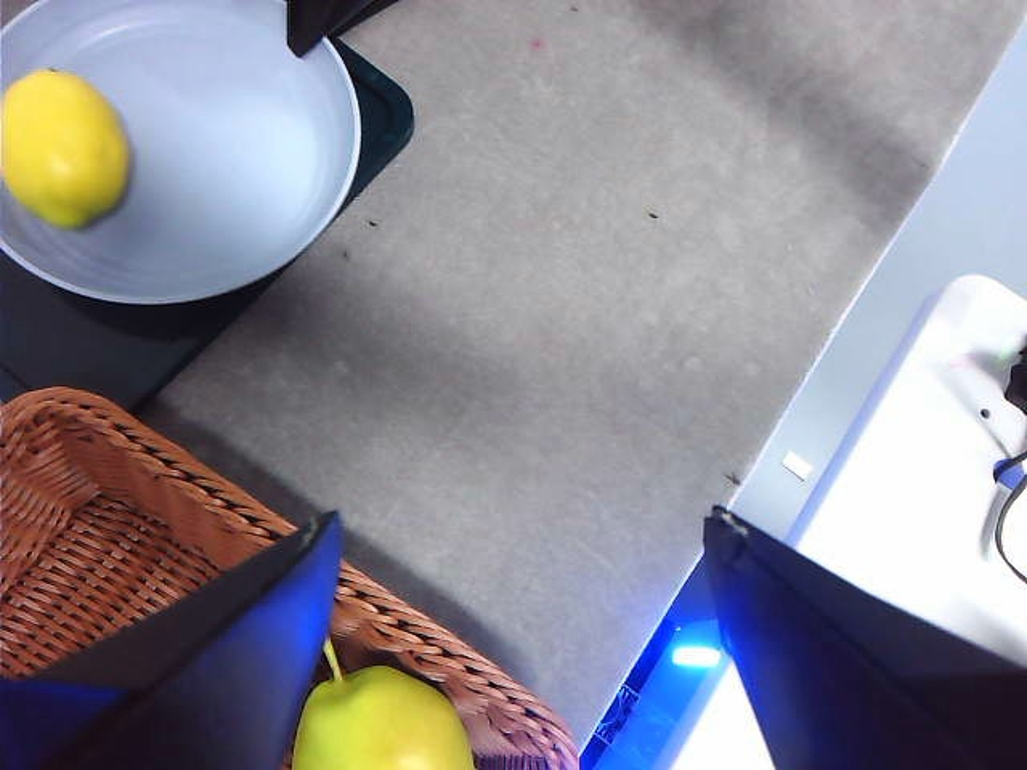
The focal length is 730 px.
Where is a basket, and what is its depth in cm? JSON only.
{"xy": [113, 528], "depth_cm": 35.8}
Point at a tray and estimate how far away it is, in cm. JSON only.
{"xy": [66, 345], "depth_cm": 37.8}
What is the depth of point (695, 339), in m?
0.42
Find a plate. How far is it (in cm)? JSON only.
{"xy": [241, 143], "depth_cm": 42.0}
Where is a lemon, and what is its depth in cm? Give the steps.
Pixel: (66, 146)
Edges: (64, 72), (64, 228)
Span in pixels = 228 - 72 = 156 px
Physical span: about 7.6 cm
Distance = focal length * physical span / span in pixels = 730 * 7.6 / 156 = 35.6 cm
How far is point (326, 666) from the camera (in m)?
0.08
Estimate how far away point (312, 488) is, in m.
0.38
